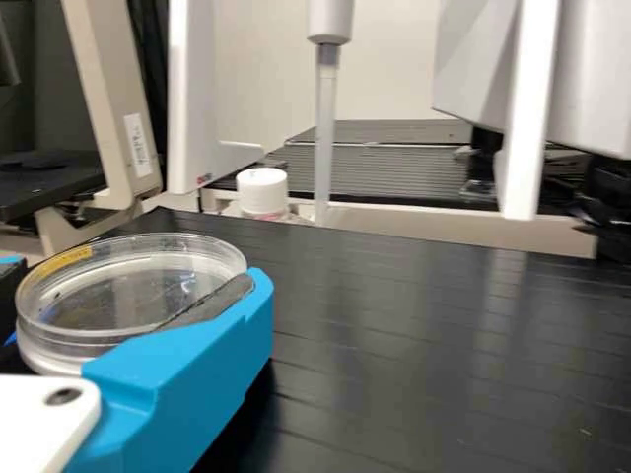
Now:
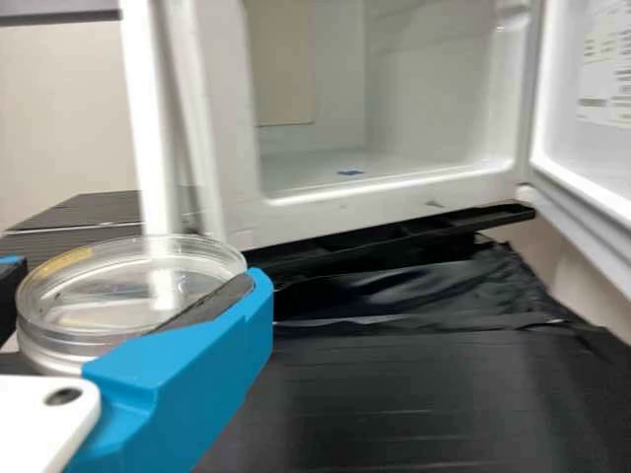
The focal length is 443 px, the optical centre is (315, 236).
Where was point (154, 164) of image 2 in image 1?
[543, 47]
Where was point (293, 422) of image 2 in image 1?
out of view
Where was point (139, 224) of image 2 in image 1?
[407, 146]
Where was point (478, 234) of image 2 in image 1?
out of view
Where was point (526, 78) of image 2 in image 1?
out of view
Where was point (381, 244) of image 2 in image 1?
out of view
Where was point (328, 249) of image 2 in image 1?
out of view
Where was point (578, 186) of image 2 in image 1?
out of view
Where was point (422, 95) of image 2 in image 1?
out of view
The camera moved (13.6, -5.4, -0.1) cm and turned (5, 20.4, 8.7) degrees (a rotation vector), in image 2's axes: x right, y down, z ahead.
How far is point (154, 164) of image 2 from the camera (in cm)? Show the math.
In image 1: (543, 47)
Lens distortion: small
With the camera's turn undone = (543, 47) rotated by (-5, -20.4, -8.7) degrees = (341, 90)
Parallax in x = 341 − 154 = 187 px
Pixels from centre = 341 − 315 = 26 px
Depth = (focal length × move right − pixels from centre × move ahead) ÷ parallax = (443 × 13.6 − 26 × (-0.1)) ÷ 187 = (6024.8 − (-2.6)) ÷ 187 = 6027.4 ÷ 187 = 32.2 cm
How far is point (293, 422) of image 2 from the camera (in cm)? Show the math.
In image 1: out of view, so can't triangulate
Estimated depth ≈ 23.5 cm
